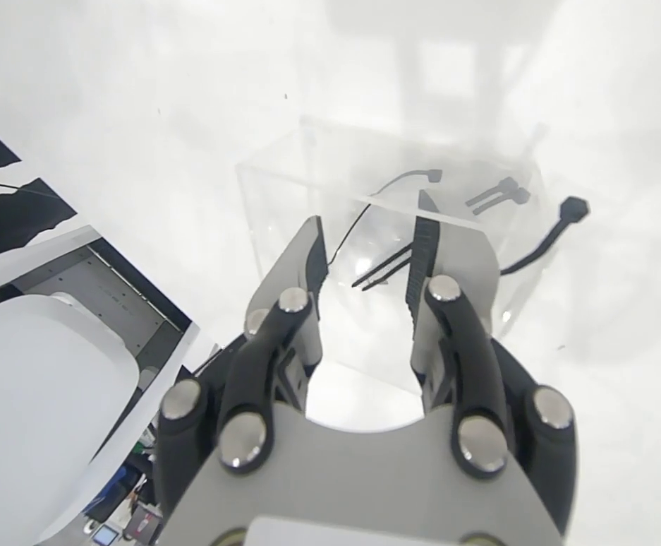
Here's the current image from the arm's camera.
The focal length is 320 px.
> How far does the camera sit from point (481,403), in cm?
Roughly 6.5 centimetres.
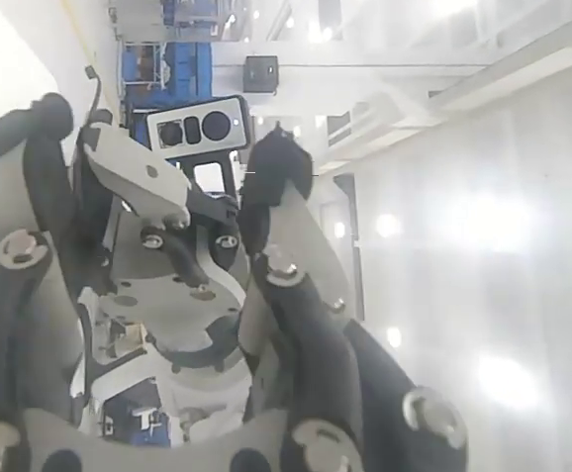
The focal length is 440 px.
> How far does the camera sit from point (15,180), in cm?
Roughly 8.6 centimetres.
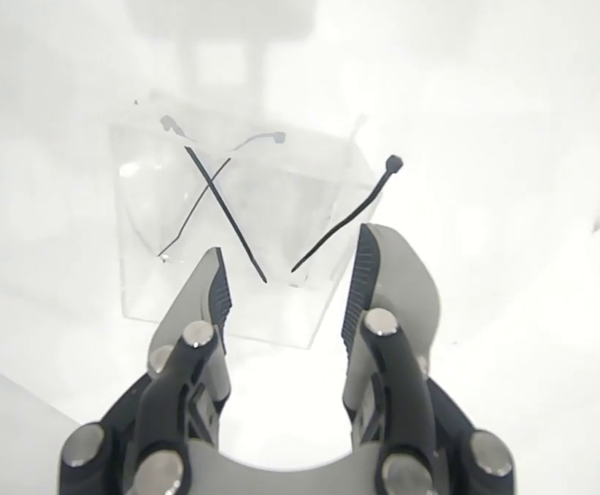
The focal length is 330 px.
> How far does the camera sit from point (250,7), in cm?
Roughly 11.7 centimetres.
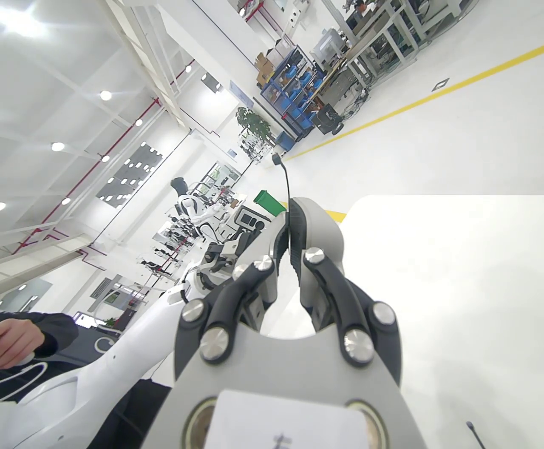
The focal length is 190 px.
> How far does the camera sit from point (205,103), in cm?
Roughly 633.1 centimetres.
